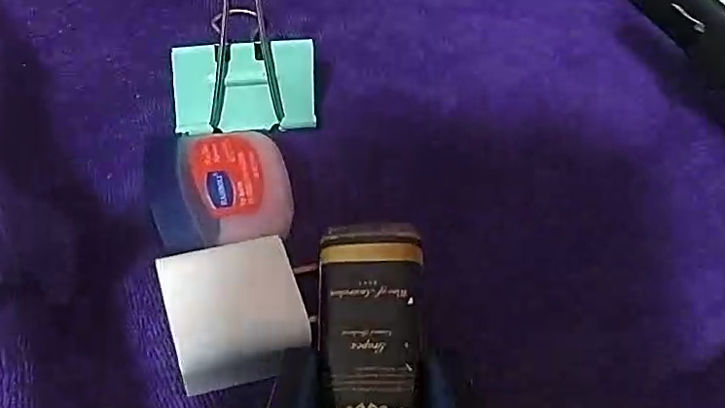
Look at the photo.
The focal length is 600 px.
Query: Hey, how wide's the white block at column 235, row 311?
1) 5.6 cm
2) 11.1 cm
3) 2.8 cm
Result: 3) 2.8 cm
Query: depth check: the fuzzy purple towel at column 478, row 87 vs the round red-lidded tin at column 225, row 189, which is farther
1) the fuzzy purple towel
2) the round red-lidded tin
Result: 1) the fuzzy purple towel
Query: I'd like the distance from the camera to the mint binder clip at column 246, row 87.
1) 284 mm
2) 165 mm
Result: 2) 165 mm
